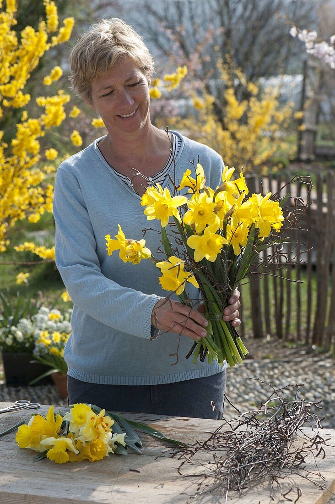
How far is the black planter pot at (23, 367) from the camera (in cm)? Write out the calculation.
Opposite edges: (3, 369), (50, 369)
Actual span ~ 35.2 cm
Span in the image = 50 - 3 = 47 px
Focal length ~ 570 px
Distance from the camera = focal length * actual span / span in the image = 570 * 35.2 / 47 = 426.9 cm
